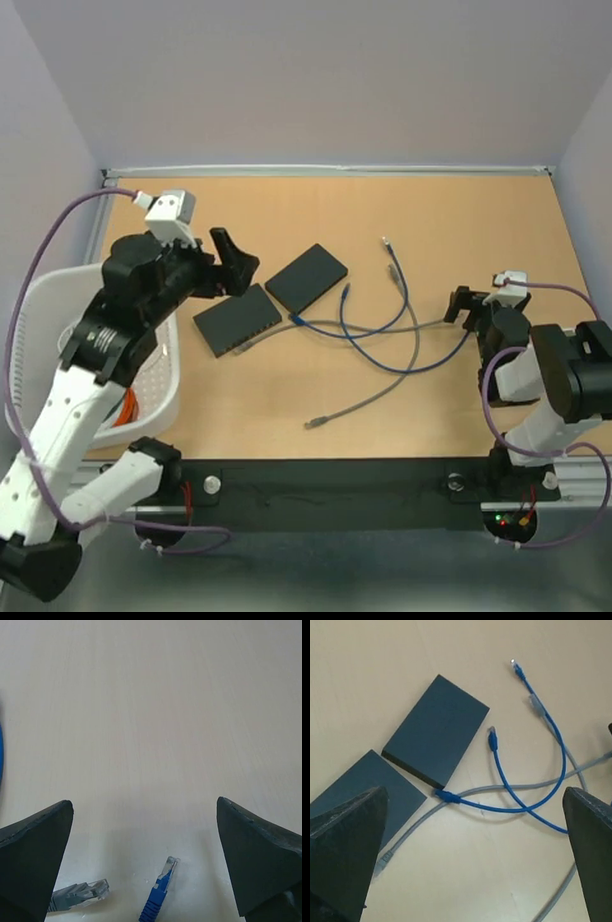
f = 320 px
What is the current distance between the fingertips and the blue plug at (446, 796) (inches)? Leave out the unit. 12.1
